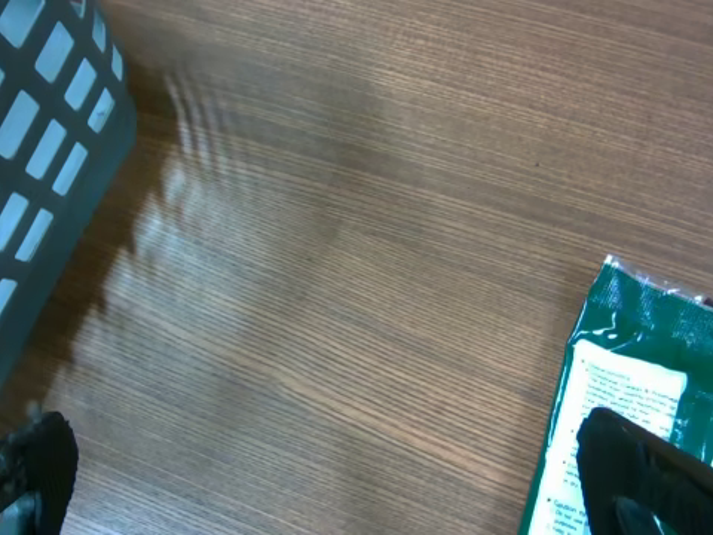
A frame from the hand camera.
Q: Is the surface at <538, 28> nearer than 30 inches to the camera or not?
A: Yes.
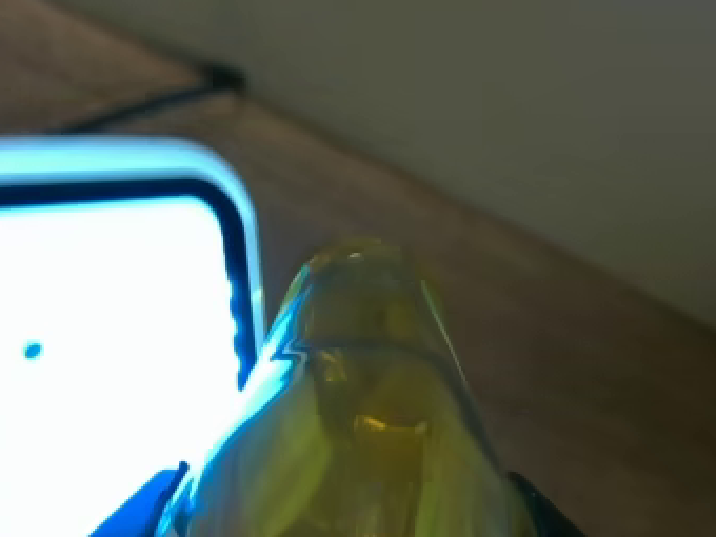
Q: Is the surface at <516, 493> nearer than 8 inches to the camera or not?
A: Yes.
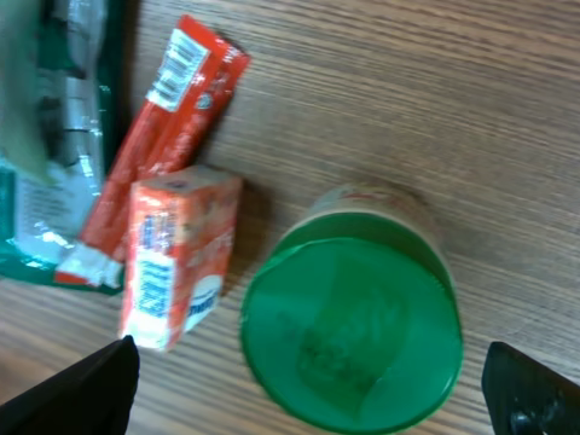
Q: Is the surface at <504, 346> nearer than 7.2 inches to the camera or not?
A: Yes.
